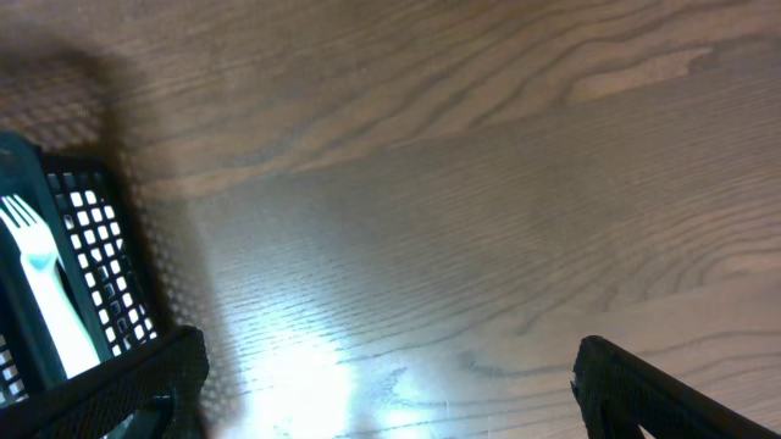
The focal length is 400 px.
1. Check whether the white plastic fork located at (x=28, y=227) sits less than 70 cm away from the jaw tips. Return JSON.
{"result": true}
